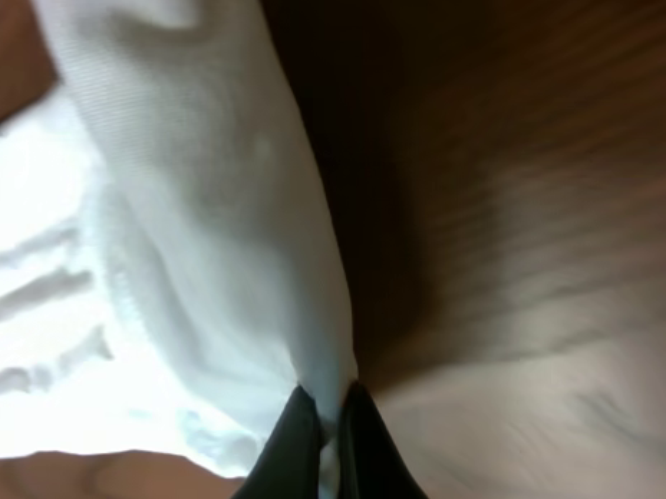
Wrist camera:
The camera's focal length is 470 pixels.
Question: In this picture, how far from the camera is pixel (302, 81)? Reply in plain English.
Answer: 14.2 centimeters.

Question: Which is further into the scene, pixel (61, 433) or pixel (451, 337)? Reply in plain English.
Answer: That would be pixel (61, 433).

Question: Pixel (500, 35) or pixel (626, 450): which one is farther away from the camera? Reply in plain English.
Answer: Pixel (626, 450), I'd say.

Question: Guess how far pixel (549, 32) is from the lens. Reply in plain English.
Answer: Around 11.3 centimeters.

